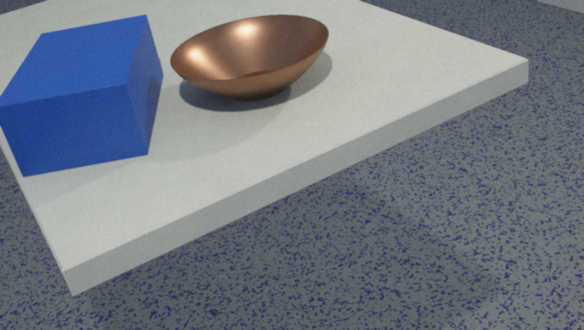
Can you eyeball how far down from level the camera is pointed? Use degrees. 31
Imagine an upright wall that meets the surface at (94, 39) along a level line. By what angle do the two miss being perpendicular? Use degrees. 0
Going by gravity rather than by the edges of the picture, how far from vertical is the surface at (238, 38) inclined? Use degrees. 43
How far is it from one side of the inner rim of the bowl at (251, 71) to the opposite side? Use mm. 168
